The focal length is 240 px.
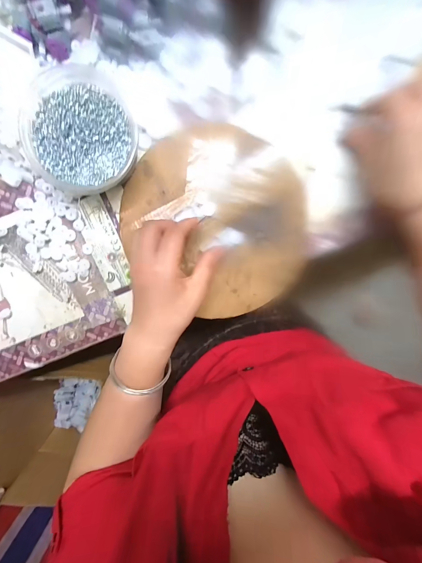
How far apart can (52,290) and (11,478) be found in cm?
46.9

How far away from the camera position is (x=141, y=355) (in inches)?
9.72

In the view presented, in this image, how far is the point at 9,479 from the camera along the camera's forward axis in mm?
480

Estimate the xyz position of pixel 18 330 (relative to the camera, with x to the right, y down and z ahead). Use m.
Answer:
(-0.244, 0.062, 0.305)

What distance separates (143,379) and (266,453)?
0.135m

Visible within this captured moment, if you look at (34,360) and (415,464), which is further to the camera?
(34,360)

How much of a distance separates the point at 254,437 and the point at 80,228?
0.290 m

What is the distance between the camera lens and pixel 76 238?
291 mm

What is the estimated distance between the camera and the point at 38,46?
25.0 cm

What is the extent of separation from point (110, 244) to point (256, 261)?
18.1cm

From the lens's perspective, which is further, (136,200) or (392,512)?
(136,200)

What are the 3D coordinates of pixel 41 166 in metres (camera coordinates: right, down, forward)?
(-0.164, -0.111, 0.233)

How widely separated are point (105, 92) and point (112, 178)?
79mm

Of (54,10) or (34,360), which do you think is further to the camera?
(34,360)

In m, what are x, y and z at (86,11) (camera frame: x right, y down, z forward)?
(-0.132, -0.286, 0.256)

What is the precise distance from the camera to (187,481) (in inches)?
7.30

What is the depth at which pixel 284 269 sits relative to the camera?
0.302 m

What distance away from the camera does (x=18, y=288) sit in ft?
0.971

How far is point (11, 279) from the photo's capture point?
0.294 metres

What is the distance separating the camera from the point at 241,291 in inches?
12.10

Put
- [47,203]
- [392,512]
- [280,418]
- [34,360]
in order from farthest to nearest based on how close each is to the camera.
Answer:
[34,360], [47,203], [280,418], [392,512]

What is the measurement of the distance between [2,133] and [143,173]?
14.1 cm

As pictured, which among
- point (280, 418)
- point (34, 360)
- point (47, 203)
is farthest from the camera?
point (34, 360)
